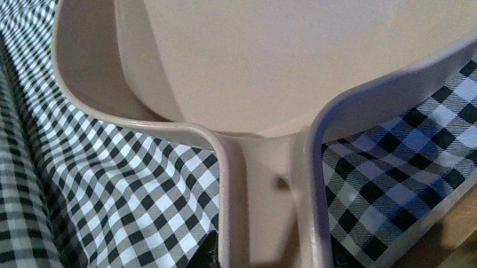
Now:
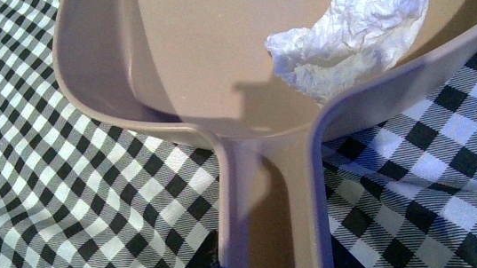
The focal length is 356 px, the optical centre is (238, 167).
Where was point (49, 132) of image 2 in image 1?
hidden
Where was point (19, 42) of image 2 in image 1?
hidden
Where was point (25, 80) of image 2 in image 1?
hidden
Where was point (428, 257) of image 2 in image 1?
[346, 197]
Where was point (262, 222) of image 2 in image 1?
moved
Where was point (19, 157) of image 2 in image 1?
[101, 125]
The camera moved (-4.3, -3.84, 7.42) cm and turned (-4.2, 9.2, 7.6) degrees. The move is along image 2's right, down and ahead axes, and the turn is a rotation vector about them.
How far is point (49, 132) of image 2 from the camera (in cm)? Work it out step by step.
Same point in image 1: hidden, so can't triangulate
Depth by eye ≈ 25.2 cm
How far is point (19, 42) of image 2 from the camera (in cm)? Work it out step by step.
Same point in image 1: hidden, so can't triangulate
Depth by eye ≈ 30.9 cm
